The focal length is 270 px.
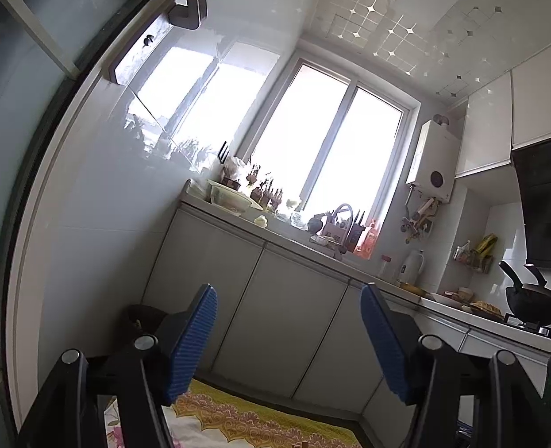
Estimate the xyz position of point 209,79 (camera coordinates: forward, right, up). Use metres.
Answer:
(0.777, -0.217, 0.464)

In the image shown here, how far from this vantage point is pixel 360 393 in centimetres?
113.0

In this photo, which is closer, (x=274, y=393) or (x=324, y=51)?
(x=274, y=393)

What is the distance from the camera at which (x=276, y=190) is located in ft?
5.762

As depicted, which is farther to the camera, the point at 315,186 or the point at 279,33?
the point at 315,186

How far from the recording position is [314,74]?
192.4 centimetres

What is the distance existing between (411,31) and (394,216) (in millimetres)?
1296

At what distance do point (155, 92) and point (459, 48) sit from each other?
1.796 m

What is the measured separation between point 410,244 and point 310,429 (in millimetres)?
1484

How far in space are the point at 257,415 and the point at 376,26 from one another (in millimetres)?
2130

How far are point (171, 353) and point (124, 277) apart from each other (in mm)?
872

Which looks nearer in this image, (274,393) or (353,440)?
(353,440)

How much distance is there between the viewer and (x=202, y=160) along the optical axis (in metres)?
1.145

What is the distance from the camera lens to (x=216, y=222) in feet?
3.613

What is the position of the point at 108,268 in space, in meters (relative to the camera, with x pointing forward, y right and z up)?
(0.665, -0.475, -0.126)

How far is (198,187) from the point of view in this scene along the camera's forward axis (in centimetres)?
124.6

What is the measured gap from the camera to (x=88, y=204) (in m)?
0.466

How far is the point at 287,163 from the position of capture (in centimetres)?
184.6

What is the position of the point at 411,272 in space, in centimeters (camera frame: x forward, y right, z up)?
(159.5, 87.4, -31.7)

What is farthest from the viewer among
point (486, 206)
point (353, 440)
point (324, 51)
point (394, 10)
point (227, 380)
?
point (324, 51)

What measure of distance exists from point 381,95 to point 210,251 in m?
1.813

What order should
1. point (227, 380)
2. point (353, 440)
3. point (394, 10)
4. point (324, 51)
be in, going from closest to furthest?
point (353, 440) → point (227, 380) → point (394, 10) → point (324, 51)

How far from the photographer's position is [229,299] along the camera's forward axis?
42.96 inches
